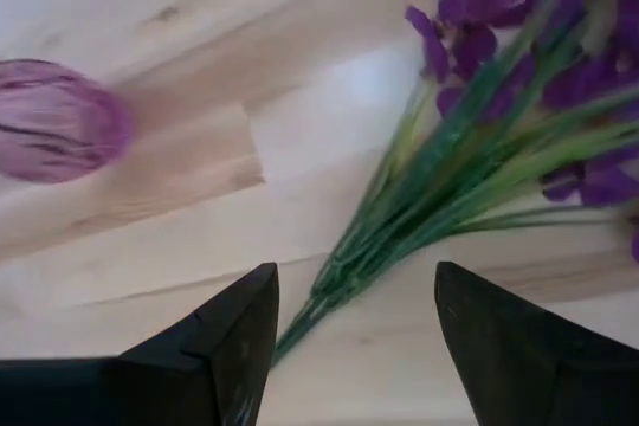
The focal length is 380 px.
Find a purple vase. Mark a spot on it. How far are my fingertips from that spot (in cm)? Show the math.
Where the fingertips would meet: at (357, 281), depth ≈ 10.9 cm
Purple vase: at (31, 120), depth ≈ 17.9 cm
Ahead = object depth − fingertip depth = 17.9 − 10.9 = 7.0 cm
Right of the fingertips ≈ -14.7 cm
Down from the fingertips ≈ -6.4 cm
Total distance = √(ahead² + right² + down²) = √(7.0² + (-14.7)² + (-6.4)²) = 17.5 cm
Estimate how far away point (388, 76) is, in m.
0.176
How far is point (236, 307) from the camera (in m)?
0.075
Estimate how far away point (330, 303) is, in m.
0.207
